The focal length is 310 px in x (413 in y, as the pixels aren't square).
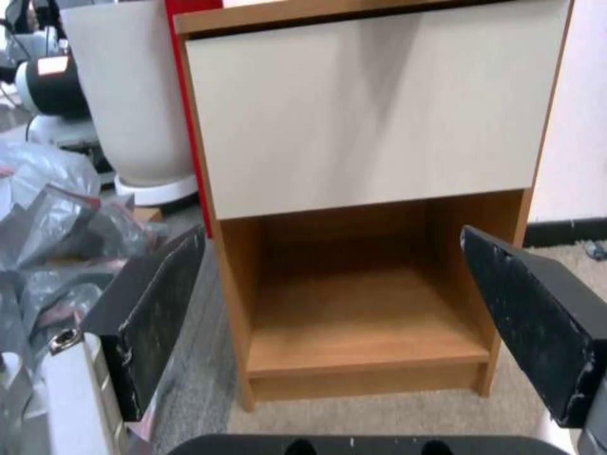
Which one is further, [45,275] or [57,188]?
[57,188]

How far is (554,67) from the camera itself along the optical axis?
29.8cm

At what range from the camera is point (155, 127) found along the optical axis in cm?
91.4

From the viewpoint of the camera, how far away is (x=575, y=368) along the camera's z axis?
0.071 m

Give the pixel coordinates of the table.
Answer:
[372,114]

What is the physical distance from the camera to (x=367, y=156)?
0.329 meters

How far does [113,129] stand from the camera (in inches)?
35.98

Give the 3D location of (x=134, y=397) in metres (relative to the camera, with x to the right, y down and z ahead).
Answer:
(-0.043, 0.033, 0.077)

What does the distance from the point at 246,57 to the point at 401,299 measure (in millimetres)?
413

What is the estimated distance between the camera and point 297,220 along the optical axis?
0.709m

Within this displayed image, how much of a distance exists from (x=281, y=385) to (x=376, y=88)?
364mm

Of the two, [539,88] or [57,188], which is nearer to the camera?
[539,88]

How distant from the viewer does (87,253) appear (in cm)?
71.4

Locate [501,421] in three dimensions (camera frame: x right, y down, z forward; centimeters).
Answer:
(29.6, 22.0, 46.0)

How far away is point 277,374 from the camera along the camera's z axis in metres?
0.472

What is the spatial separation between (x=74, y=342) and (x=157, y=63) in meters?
0.934

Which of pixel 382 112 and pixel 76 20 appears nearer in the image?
pixel 382 112

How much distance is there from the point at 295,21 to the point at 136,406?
28.1 cm
